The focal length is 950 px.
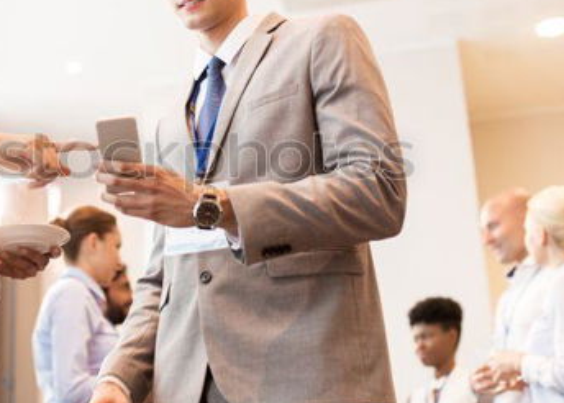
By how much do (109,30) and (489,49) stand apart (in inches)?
101

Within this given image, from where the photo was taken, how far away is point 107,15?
5642mm

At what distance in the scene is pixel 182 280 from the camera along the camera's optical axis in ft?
4.99

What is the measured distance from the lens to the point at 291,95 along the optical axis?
1513mm

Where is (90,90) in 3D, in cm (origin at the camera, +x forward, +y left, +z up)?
(681, 140, 81)

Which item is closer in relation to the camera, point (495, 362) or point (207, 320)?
point (207, 320)

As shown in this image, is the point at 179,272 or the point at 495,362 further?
the point at 495,362

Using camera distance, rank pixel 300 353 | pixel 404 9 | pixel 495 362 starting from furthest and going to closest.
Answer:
pixel 404 9
pixel 495 362
pixel 300 353

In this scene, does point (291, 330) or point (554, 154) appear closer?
point (291, 330)

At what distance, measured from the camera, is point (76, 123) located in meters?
7.42

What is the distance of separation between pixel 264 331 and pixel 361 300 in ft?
0.52

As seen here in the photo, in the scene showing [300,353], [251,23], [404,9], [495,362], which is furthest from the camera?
[404,9]

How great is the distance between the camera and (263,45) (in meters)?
1.60

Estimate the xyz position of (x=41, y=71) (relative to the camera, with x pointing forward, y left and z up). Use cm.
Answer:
(637, 165, 90)

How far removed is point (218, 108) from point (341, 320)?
424 mm

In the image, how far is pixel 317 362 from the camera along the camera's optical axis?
1374mm

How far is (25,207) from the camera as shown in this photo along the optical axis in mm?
1533

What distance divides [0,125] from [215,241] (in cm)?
624

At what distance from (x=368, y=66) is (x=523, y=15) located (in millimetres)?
4799

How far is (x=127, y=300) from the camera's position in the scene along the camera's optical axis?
12.5ft

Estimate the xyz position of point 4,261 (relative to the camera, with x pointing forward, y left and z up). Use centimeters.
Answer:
(152, 46, -10)

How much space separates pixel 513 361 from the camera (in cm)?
308

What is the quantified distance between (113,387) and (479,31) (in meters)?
5.16
